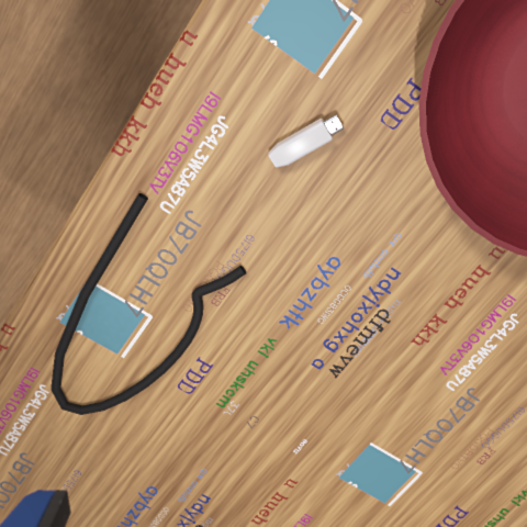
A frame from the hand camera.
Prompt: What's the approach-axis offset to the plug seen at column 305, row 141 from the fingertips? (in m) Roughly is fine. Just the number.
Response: 0.26

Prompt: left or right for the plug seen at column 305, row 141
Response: left

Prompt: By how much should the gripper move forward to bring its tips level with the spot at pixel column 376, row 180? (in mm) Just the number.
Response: 274

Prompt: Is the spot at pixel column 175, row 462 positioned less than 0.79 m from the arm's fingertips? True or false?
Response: true

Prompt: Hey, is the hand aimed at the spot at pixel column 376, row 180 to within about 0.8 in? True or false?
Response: false

